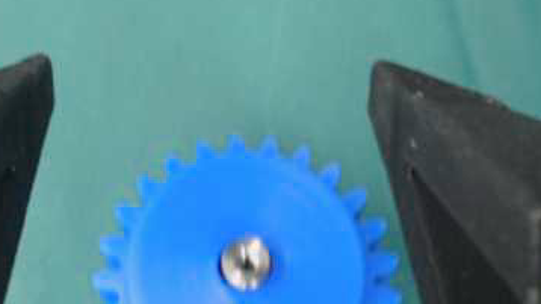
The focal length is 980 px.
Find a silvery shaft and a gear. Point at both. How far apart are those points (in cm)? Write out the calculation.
Silvery shaft: pixel (247, 262), depth ≈ 23.9 cm
Gear: pixel (192, 282), depth ≈ 24.0 cm
Gap across the image ≈ 1.4 cm
Depth gap = 24.0 - 23.9 = 0.1 cm
Straight-line distance = sqrt(gap across the image^2 + depth gap^2) = sqrt(1.4^2 + 0.1^2) = 1.4 cm
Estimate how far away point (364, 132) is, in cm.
30.4
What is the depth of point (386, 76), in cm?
14.6
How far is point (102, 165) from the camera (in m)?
0.30
